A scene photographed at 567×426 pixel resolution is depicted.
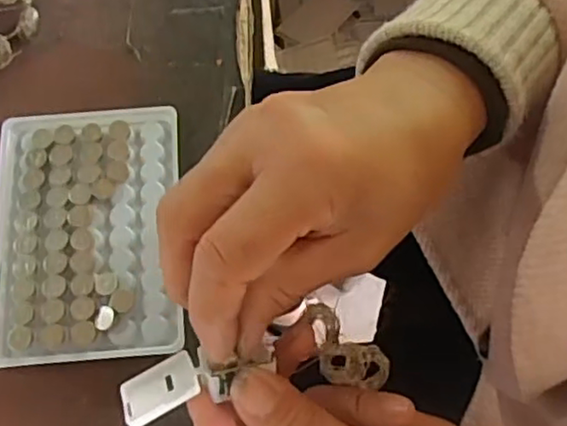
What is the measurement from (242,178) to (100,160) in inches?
5.95

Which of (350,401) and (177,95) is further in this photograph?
(177,95)

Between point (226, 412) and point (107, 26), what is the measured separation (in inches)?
9.47

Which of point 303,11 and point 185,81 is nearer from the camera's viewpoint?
point 185,81

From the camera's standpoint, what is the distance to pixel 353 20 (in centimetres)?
107.4

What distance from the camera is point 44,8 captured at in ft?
1.235

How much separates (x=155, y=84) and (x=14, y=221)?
10.5 cm

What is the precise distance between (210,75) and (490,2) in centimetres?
15.9

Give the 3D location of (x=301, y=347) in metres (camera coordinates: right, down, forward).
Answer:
(0.006, 0.049, 0.240)

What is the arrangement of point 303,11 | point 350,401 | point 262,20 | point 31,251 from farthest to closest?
point 303,11 → point 262,20 → point 31,251 → point 350,401

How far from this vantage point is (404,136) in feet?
0.724

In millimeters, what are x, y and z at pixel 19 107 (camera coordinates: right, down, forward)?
(-145, -58, 344)

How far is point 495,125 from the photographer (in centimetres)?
26.1

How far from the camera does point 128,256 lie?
323 mm

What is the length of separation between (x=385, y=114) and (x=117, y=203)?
0.165 m

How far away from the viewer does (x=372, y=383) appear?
10.45 inches

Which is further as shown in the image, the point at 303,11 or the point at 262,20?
the point at 303,11

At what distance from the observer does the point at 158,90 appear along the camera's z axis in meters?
0.352

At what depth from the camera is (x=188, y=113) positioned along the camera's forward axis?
349 millimetres

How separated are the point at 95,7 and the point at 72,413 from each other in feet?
0.743

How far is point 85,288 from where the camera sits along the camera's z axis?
1.020 ft

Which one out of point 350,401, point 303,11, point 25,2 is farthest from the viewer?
point 303,11

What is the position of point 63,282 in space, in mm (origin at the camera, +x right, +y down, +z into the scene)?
(-107, 34, 311)
